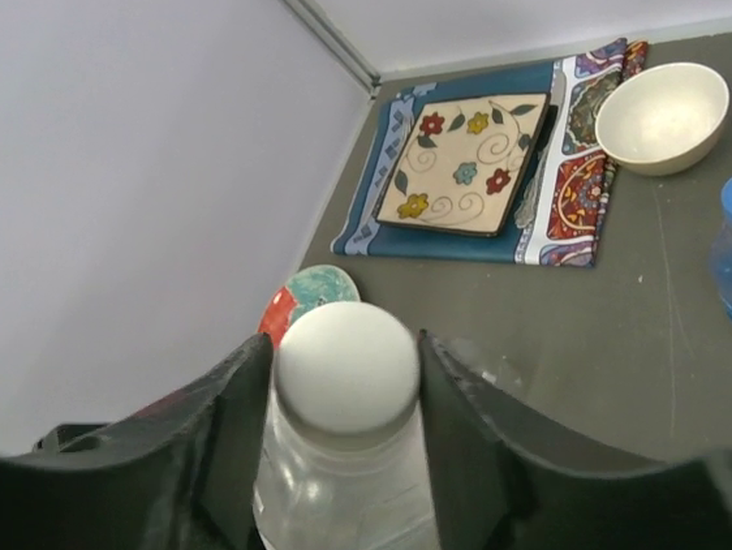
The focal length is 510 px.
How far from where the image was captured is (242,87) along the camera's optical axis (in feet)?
2.67

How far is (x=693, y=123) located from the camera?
0.51m

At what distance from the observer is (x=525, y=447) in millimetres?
73

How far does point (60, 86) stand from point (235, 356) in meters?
0.68

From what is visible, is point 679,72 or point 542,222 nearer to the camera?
point 679,72

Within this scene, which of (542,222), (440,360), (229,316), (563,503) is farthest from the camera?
(229,316)

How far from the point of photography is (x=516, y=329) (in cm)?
57.5

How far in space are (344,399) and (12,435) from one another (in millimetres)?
730

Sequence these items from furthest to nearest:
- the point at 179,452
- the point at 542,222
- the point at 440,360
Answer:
the point at 542,222 → the point at 440,360 → the point at 179,452

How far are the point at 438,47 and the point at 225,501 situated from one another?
85.6cm

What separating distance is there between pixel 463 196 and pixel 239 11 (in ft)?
1.51

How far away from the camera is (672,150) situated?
52.9 centimetres

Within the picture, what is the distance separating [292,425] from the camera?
13.0 cm

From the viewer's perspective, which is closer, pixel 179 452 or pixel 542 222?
pixel 179 452

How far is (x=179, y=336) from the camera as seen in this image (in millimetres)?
803

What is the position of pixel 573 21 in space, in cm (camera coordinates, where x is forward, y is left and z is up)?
(67.1, -27.4, 33.4)

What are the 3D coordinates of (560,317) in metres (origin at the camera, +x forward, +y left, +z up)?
(0.549, -0.209, -0.045)

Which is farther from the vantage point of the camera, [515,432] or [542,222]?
[542,222]

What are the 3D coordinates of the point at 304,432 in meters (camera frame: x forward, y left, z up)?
(0.129, 0.016, -0.040)

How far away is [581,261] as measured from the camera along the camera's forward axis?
0.55 meters

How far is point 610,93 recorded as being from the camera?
604 mm

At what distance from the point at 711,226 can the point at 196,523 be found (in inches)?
21.91

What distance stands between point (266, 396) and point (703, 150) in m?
0.52
